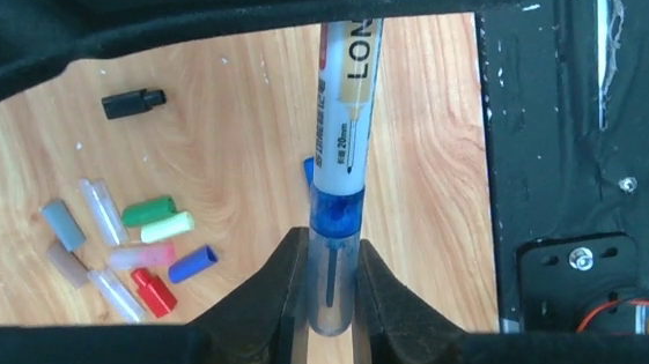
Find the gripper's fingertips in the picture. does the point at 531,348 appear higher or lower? Lower.
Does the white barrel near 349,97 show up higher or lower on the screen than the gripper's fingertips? Higher.
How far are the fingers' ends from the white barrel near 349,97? Approx. 6.6 cm.
